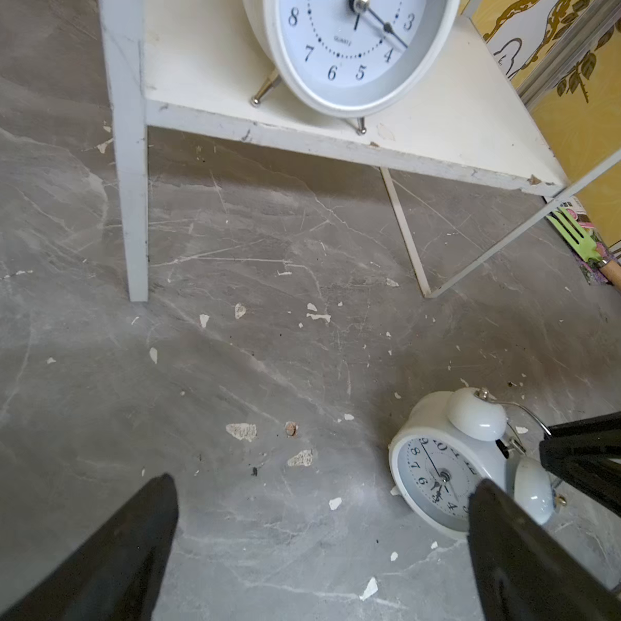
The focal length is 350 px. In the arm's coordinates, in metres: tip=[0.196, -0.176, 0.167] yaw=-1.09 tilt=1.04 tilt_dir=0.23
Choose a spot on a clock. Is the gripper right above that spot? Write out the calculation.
Clock: at (445, 451)
Where the gripper would land: (218, 507)
Error right in the picture ≈ 0.135 m
Error up in the picture ≈ 0.030 m
Picture right, in the arm's axes = (cos(yaw), sin(yaw)) = (cos(-1.09), sin(-1.09)) = (0.462, -0.887)
Picture up, in the arm's axes = (-sin(yaw), cos(yaw)) = (0.887, 0.462)
Move = error right × picture right + error up × picture up = 0.135 × (0.462, -0.887) + 0.030 × (0.887, 0.462) = (0.089, -0.106) m
New position = tip + move = (0.196, -0.176) + (0.089, -0.106) = (0.285, -0.282) m
Length of the move = √(0.089² + (-0.106)²) = 0.138 m
Lined up (within 0.02 m)? 0.138 ≥ 0.02, so no
